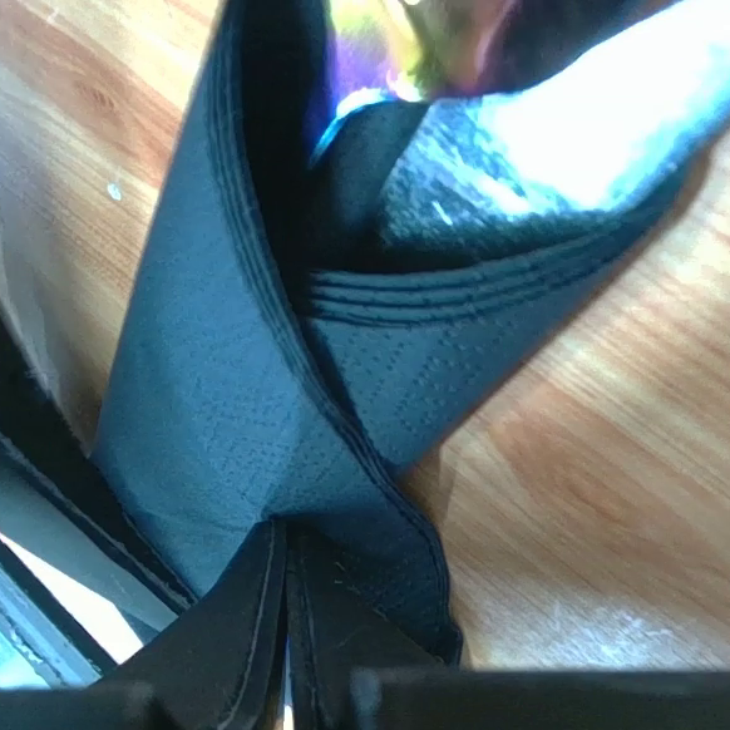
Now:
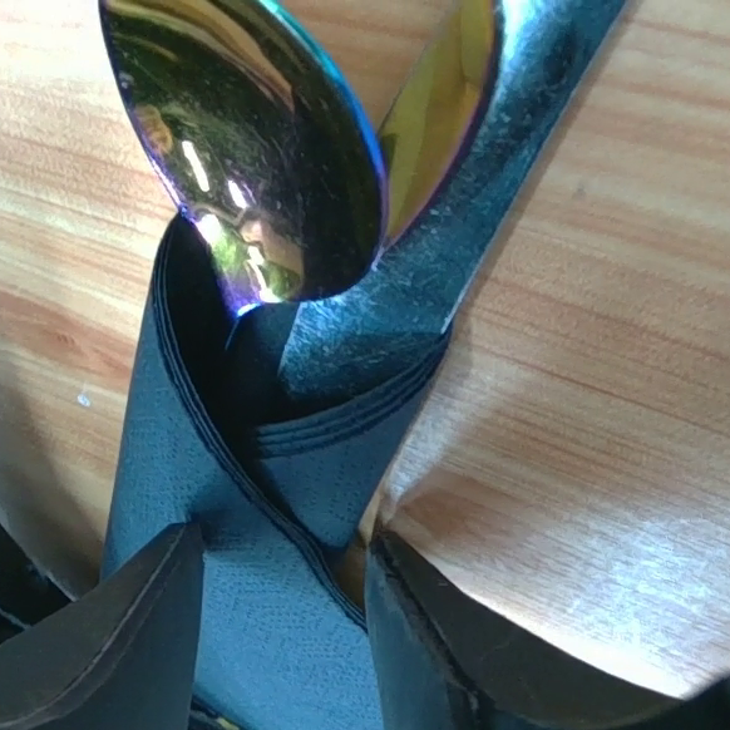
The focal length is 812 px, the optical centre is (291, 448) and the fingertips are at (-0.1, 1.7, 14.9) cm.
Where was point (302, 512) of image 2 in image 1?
[361, 405]
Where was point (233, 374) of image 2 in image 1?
[323, 189]
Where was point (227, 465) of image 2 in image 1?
[270, 317]
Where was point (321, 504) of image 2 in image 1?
[385, 403]
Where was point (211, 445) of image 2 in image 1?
[253, 283]
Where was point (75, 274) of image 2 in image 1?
[130, 3]
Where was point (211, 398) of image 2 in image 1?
[275, 216]
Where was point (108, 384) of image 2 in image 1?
[144, 173]
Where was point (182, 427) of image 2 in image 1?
[219, 247]
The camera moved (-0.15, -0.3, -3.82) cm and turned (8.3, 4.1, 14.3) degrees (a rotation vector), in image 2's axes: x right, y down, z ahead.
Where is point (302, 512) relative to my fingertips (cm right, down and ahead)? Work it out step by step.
In image 1: (361, 405)
Lens distortion: small
Without the rotation = (361, 405) rotated by (-8.3, -4.1, -14.3) degrees = (305, 513)
Parallax in x = 305 − 302 = 3 px, too small to triangulate
Depth ≈ 14.1 cm
Right of the camera = (x − centre x) × depth ÷ focal length = (302 − 291) × 14.1 ÷ 812 = 0.2 cm
Down from the camera = (y − centre y) × depth ÷ focal length = (512 − 448) × 14.1 ÷ 812 = 1.1 cm
From the fingertips = (right, down, depth) − fingertips = (0.2, 1.1, 14.1) − (-0.1, 1.7, 14.9) = (0.3, -0.6, -0.8) cm
Between the fingers? maybe
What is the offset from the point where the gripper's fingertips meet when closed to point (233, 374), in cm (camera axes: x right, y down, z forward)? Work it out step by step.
In image 1: (323, 189)
Lens distortion: small
Without the rotation = (323, 189) rotated by (-8.3, -4.1, -14.3) degrees = (217, 319)
Parallax in y = 319 − 374 = -55 px
Pixels from centre = 319 − 448 = -129 px
Depth = (focal length × move down − pixels from centre × move ahead) ÷ parallax = (812 × (-0.3) − (-129) × (-3.82)) ÷ (-55) = (-243.6 − 492.78) ÷ (-55) = -736.38 ÷ (-55) = 13.4 cm
Right of the camera = (x − centre x) × depth ÷ focal length = (233 − 291) × 13.4 ÷ 812 = -1.0 cm
Down from the camera = (y − centre y) × depth ÷ focal length = (374 − 448) × 13.4 ÷ 812 = -1.2 cm
From the fingertips = (right, down, depth) − fingertips = (-1.0, -1.2, 13.4) − (-0.1, 1.7, 14.9) = (-0.9, -2.9, -1.5) cm
Between the fingers? no
